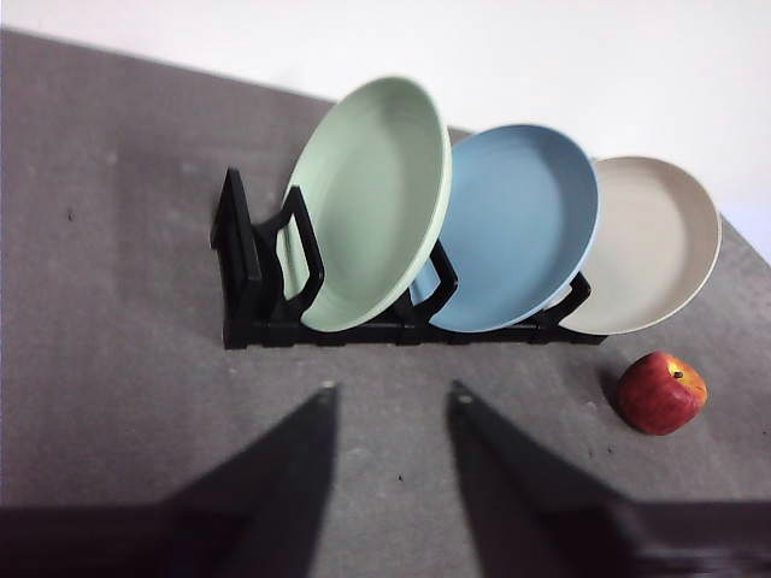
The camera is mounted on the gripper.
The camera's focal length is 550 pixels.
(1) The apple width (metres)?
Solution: Approximately 0.08 m.
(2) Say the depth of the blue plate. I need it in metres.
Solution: Approximately 0.49 m.
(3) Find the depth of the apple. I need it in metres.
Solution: Approximately 0.50 m.
